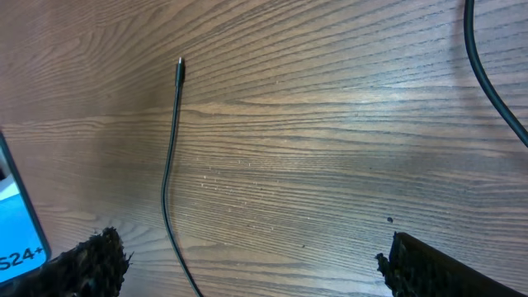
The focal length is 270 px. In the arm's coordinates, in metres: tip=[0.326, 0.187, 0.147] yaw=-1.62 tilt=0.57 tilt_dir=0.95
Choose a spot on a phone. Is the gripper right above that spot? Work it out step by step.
Phone: pixel (25, 247)
Spot straight below the gripper: (347, 167)
Error right in the picture: about -0.187 m
Error up in the picture: about -0.050 m
Picture right, in the arm's axes = (cos(yaw), sin(yaw)) = (cos(-1.62), sin(-1.62)) = (-0.049, -0.999)
Picture up, in the arm's axes = (-sin(yaw), cos(yaw)) = (0.999, -0.049)
Move = error right * picture right + error up * picture up = -0.187 * (-0.049, -0.999) + (-0.050) * (0.999, -0.049) = (-0.041, 0.189) m
Target = tip + move = (0.326, 0.187) + (-0.041, 0.189) = (0.285, 0.376) m
Distance to move = sqrt((-0.041)^2 + 0.189^2) = 0.193 m
Lined up (within 0.02 m)? 0.193 >= 0.02, so no
